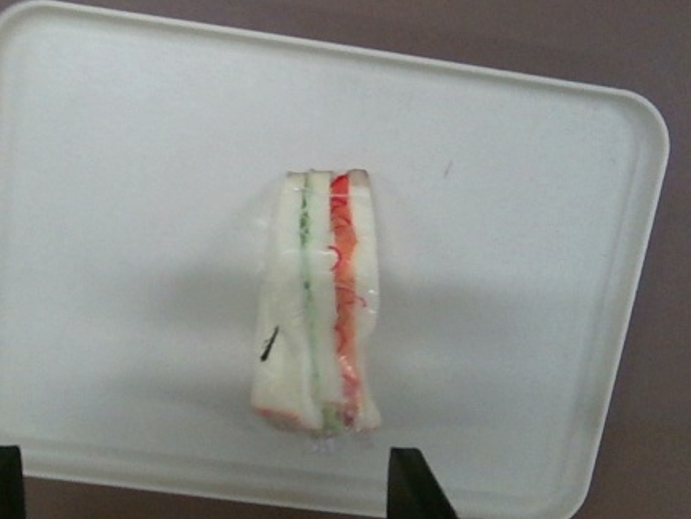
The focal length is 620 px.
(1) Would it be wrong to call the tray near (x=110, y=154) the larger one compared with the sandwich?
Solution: no
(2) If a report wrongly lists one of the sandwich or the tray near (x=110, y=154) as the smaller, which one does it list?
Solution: the tray
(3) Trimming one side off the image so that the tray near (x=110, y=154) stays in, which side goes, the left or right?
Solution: right
